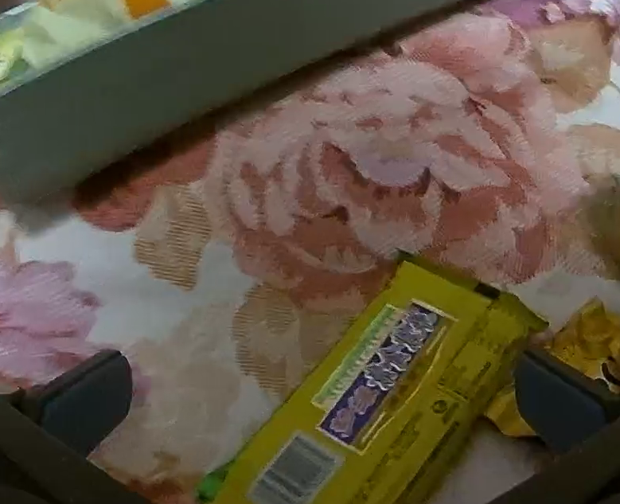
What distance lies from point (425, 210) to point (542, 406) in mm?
111

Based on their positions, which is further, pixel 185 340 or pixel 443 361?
pixel 185 340

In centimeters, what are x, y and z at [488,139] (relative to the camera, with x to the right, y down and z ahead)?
(7.1, -4.4, 22.8)

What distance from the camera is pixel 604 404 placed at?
9.5cm

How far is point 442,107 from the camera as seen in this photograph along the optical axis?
0.713ft

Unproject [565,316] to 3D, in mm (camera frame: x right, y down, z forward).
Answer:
(87, 23, 191)

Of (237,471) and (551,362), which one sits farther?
(237,471)

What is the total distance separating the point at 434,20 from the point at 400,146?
0.057m

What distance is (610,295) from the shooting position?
7.59 inches

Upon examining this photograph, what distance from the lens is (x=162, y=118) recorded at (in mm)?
174

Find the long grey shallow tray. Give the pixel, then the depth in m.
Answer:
(317, 6), 0.181 m

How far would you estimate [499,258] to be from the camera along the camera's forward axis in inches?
8.36

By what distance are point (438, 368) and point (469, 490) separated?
1.51 inches

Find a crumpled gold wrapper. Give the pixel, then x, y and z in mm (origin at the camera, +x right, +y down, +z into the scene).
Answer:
(596, 357), at (86, 33, 164)

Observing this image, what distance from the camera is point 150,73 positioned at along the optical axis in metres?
0.163

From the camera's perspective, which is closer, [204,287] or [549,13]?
[204,287]

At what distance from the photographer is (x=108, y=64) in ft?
0.506

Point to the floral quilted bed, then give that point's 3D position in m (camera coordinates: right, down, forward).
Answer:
(397, 158), at (0.032, -0.034, 0.215)

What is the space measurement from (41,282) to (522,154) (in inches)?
7.41

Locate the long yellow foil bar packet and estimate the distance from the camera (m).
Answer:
(381, 404), 0.169 m

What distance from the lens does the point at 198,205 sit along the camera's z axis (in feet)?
0.644
